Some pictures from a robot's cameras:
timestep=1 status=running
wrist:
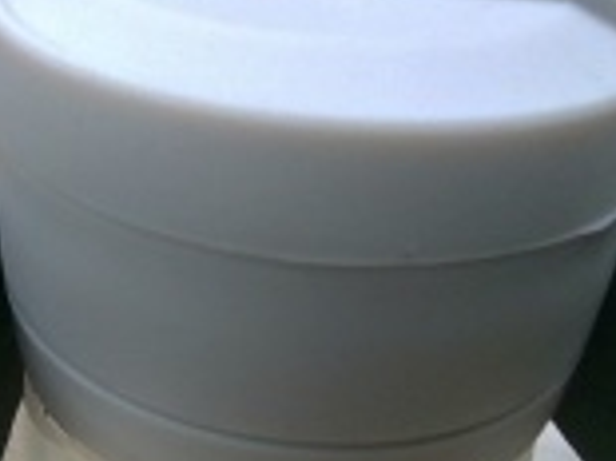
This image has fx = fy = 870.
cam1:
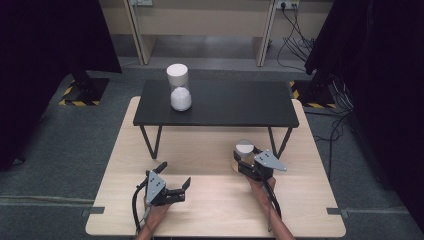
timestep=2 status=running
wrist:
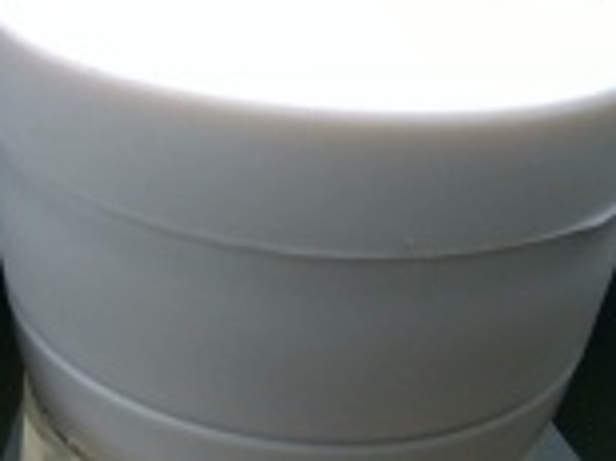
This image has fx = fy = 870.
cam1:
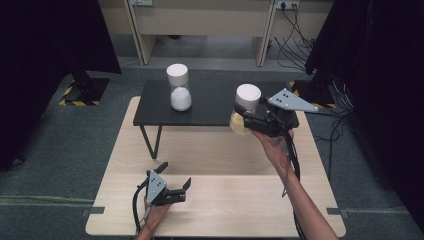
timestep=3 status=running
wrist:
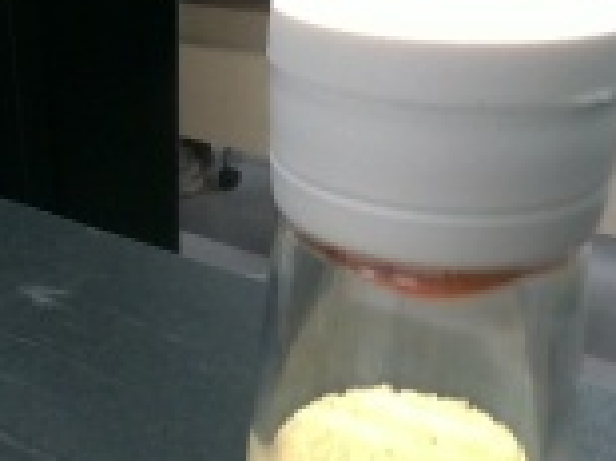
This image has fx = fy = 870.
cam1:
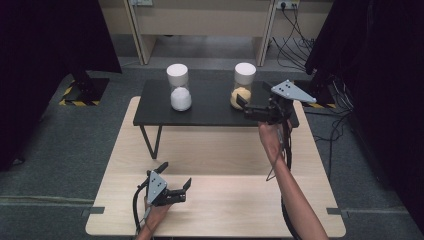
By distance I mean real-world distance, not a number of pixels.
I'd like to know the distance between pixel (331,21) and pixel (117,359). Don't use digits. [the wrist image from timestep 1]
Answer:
thirty-one millimetres
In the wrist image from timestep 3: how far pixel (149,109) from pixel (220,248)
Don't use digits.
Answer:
seven hundred fifty-eight millimetres
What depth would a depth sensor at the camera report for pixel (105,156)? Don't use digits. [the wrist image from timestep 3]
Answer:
one thousand four hundred eleven millimetres
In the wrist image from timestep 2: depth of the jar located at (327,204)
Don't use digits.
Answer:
fifty-five millimetres
